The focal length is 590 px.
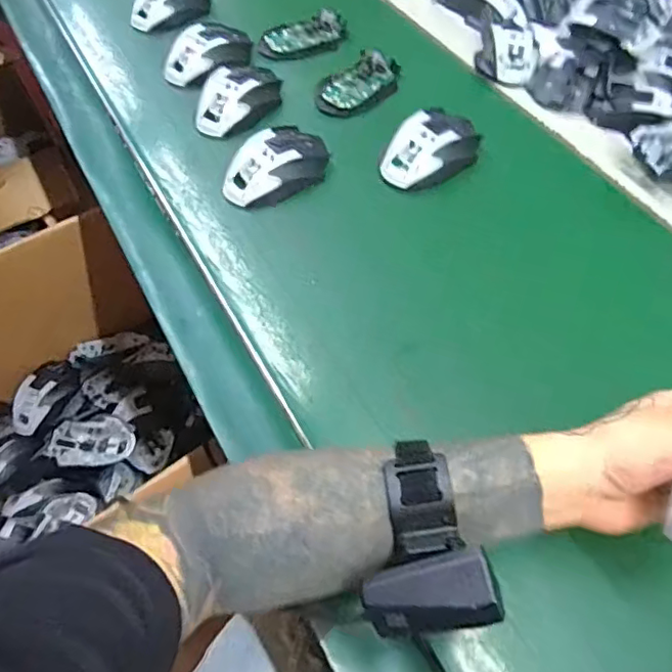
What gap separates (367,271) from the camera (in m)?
0.747

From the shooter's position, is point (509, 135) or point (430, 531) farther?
point (509, 135)

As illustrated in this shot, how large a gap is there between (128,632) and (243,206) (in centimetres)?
40.7

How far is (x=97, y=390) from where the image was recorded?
94.9 centimetres

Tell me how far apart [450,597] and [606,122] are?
53.9 centimetres

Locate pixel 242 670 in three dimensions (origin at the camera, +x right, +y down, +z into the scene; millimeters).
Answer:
(-81, 289, 545)

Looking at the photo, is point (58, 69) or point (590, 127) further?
point (58, 69)

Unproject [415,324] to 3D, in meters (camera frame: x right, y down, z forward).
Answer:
(0.106, -0.017, 0.783)

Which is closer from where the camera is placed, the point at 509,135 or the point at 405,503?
the point at 405,503

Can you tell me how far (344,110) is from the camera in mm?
661

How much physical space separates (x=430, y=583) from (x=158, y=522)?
143 millimetres

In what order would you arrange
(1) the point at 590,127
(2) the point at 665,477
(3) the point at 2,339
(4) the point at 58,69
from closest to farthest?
(2) the point at 665,477 < (1) the point at 590,127 < (4) the point at 58,69 < (3) the point at 2,339

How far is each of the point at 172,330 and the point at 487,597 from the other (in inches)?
12.29

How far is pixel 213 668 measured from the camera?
553 millimetres

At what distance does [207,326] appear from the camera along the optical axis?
51.2 centimetres

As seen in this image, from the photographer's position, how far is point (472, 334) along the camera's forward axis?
30.95 inches

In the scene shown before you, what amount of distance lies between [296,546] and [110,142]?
499 mm

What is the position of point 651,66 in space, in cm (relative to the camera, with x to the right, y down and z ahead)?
(35.5, -30.4, 64.0)

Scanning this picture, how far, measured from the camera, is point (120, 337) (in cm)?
94.5

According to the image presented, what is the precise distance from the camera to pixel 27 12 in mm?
766

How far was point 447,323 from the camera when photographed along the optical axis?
78.9 cm

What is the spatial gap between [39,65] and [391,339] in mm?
541

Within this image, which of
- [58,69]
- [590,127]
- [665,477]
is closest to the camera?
[665,477]
